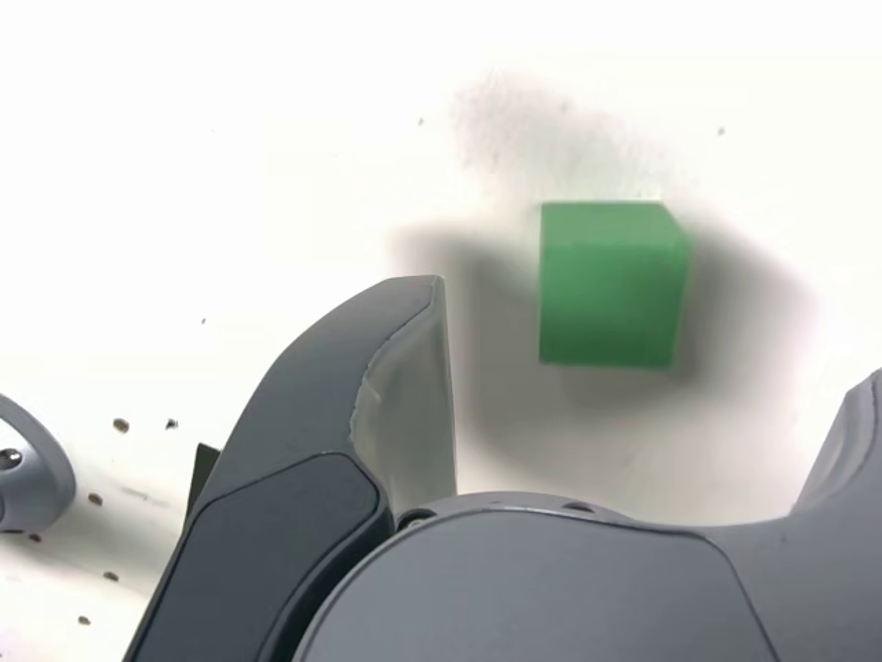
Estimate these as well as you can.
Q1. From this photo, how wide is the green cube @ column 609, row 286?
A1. 1.6 in

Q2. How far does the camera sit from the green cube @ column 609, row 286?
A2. 6.0 in

